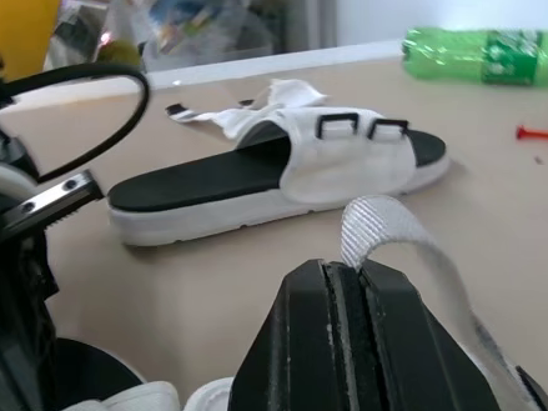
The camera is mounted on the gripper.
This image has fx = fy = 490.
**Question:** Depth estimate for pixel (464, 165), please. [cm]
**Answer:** 40.6 centimeters

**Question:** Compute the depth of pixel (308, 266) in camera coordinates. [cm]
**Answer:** 8.3 centimeters

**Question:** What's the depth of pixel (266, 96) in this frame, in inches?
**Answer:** 21.7 inches

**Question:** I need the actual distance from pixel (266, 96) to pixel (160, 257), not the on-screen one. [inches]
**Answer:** 11.3 inches

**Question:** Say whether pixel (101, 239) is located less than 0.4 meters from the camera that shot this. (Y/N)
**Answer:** Y

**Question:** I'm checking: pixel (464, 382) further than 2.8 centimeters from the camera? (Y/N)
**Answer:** Y

